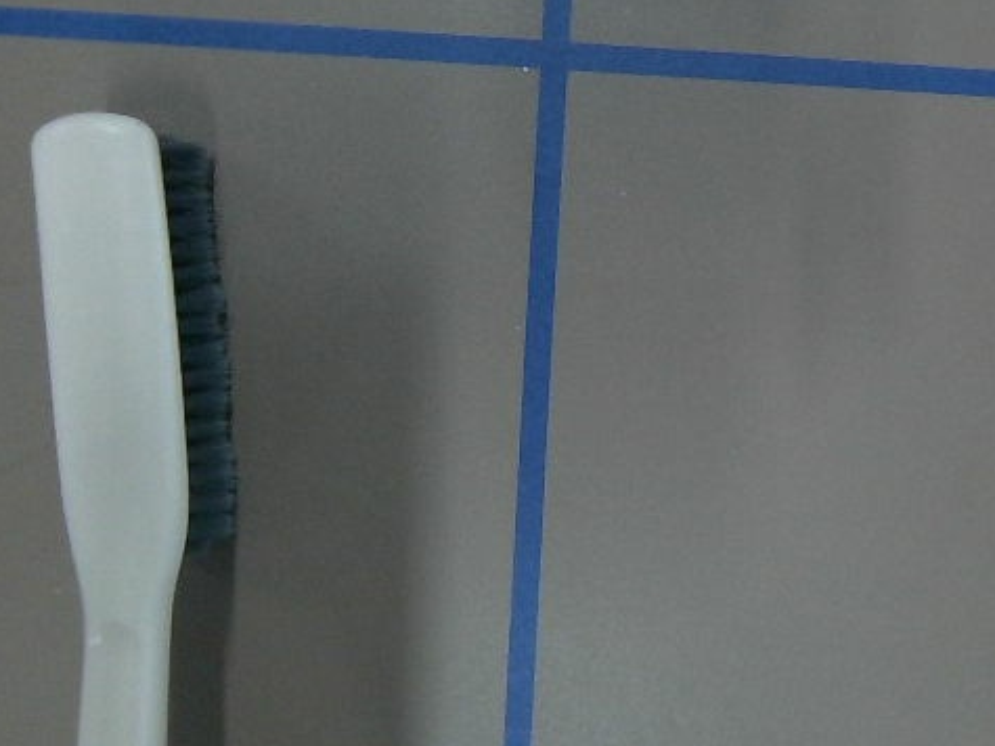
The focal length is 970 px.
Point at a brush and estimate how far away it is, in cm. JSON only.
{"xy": [135, 300], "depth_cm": 30.0}
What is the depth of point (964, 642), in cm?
36.3
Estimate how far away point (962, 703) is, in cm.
36.4
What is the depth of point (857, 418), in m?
0.360
